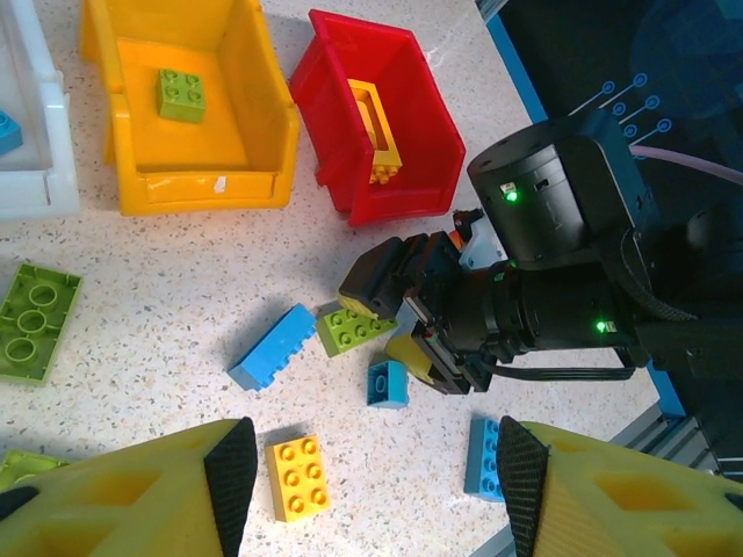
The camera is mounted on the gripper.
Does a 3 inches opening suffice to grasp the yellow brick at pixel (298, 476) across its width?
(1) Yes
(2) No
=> 1
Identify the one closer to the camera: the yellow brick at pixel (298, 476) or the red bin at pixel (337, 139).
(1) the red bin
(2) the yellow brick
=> 2
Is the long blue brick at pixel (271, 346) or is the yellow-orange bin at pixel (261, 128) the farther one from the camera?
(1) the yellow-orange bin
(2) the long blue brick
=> 1
